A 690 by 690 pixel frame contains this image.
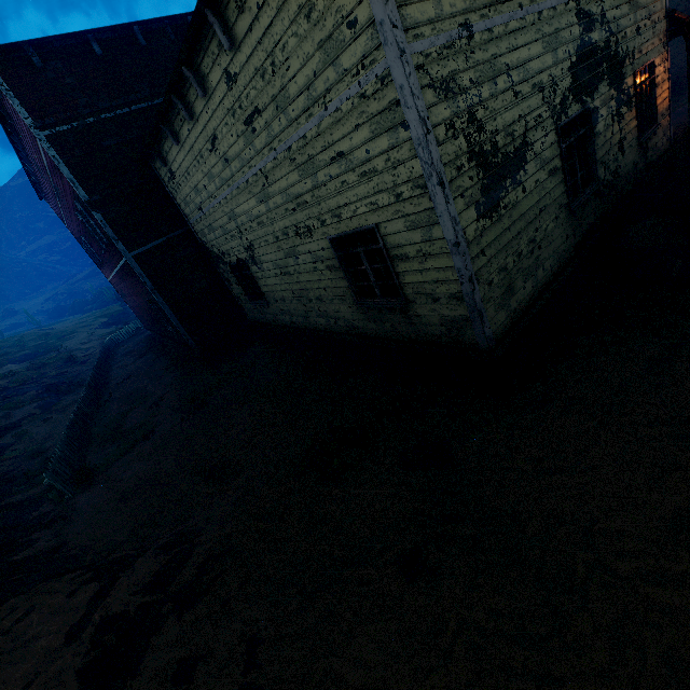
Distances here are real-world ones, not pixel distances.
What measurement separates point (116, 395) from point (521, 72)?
19322 millimetres

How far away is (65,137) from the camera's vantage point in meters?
10.8

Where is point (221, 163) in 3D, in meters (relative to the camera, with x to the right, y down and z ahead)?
(-2.81, -4.13, 7.85)

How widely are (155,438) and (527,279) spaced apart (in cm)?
1093

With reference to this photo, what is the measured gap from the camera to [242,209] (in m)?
8.46

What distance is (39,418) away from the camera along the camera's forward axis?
60.2 ft

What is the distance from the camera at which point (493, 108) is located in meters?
4.83

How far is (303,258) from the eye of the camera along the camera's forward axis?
7.74 m

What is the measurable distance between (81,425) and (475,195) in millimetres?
15775

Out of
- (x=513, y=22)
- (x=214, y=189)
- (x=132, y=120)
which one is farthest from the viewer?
(x=132, y=120)

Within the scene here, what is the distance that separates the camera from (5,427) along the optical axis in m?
17.5

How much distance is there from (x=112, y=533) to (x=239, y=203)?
7940 mm

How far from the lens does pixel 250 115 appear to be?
241 inches

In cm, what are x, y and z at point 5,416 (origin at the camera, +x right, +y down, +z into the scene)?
(-1878, 397, 1911)

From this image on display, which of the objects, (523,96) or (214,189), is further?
(214,189)

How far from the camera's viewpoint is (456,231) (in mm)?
4566

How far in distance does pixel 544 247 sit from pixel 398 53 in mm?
4015

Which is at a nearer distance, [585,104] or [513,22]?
[513,22]

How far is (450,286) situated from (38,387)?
28.6 meters

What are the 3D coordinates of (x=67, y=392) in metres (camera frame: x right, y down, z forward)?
(-17.77, 3.07, 22.08)

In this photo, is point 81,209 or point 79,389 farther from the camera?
point 79,389

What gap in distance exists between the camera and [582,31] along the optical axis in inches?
240

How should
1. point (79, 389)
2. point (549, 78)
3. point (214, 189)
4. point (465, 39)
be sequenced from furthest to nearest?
point (79, 389), point (214, 189), point (549, 78), point (465, 39)
